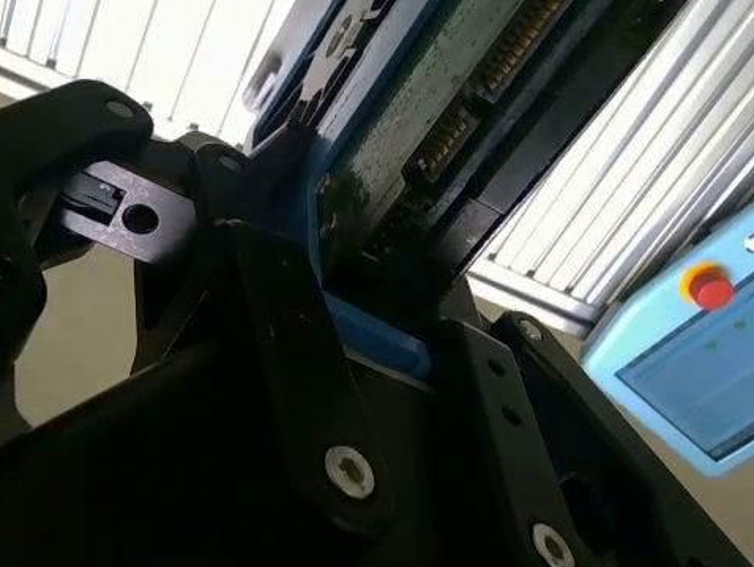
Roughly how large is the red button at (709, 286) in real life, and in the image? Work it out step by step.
Physical size ≈ 3.2 cm
Endpoints: (697, 274), (726, 303)
Size in pixels = √((726 − 697)² + (303 − 274)²) = 41 px
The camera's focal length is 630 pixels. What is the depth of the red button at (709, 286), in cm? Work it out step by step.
Distance from the camera = focal length × physical size / size in pixels = 630 × 3.2 / 41 = 49.2 cm
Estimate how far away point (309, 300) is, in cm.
9.0
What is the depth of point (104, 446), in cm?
6.4
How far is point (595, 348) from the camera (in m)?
0.531
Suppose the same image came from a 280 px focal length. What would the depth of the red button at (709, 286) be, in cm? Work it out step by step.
Distance from the camera = focal length × physical size / size in pixels = 280 × 3.2 / 41 = 21.9 cm
